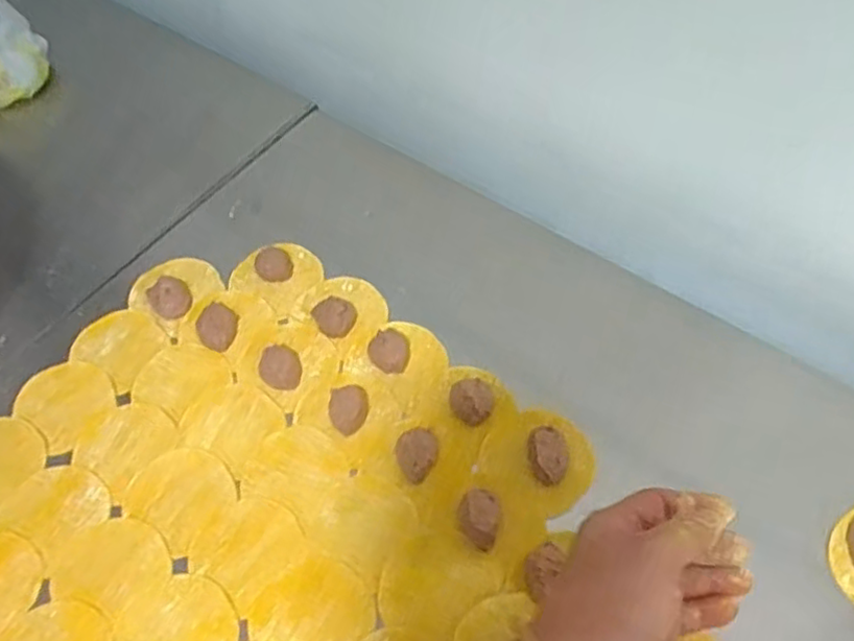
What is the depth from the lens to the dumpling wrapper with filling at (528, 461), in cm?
52.5
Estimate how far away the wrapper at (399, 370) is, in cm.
58.1
